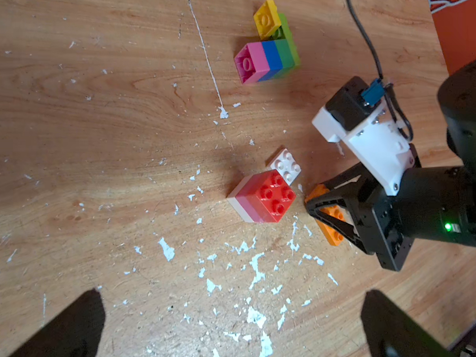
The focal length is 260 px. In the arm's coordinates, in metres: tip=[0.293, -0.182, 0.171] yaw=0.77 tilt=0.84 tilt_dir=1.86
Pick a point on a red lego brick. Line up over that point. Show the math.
Red lego brick: at (264, 196)
Where the gripper would land: (149, 259)
Error right in the picture ≈ 0.077 m
Error up in the picture ≈ 0.048 m
Picture right, in the arm's axes = (cos(yaw), sin(yaw)) = (cos(0.77), sin(0.77)) = (0.718, 0.696)
Picture up, in the arm's axes = (-sin(yaw), cos(yaw)) = (-0.696, 0.718)
Move = error right × picture right + error up × picture up = 0.077 × (0.718, 0.696) + 0.048 × (-0.696, 0.718) = (0.022, 0.088) m
Target = tip + move = (0.293, -0.182) + (0.022, 0.088) = (0.315, -0.094) m
Length of the move = √(0.022² + 0.088²) = 0.091 m
Lined up already (within 0.02 m)? 0.091 ≥ 0.02, so no
